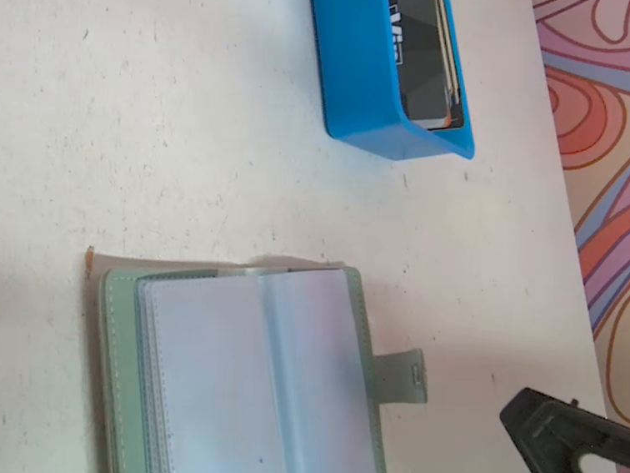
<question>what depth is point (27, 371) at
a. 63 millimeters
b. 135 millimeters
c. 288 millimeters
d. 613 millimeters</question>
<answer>b</answer>
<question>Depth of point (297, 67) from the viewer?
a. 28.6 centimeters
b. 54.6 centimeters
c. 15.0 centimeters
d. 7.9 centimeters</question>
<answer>a</answer>
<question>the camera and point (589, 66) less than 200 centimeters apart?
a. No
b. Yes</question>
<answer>b</answer>
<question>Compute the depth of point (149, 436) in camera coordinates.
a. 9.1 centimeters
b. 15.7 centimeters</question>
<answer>b</answer>
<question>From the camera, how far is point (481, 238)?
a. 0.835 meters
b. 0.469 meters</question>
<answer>b</answer>
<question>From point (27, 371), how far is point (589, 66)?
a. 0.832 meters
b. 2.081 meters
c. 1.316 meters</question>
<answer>a</answer>
